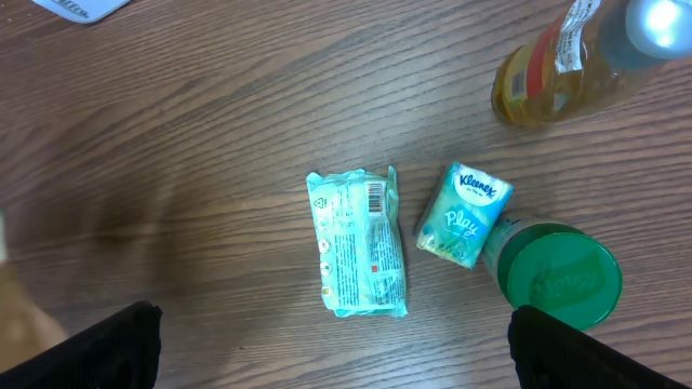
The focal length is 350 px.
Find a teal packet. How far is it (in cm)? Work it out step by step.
Position in the image: (354, 196)
Endpoints: (351, 172), (363, 314)
Size in the image = √((363 - 351)² + (314 - 172)²) = 143 px
Physical size ≈ 12.1 cm
Distance = focal length × physical size / size in the image = 350 × 12.1 / 143 = 29.6 cm
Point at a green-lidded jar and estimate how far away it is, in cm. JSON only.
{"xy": [554, 269], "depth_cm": 21.3}
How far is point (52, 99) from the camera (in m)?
0.35
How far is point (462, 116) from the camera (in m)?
0.29
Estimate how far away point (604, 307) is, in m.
0.21
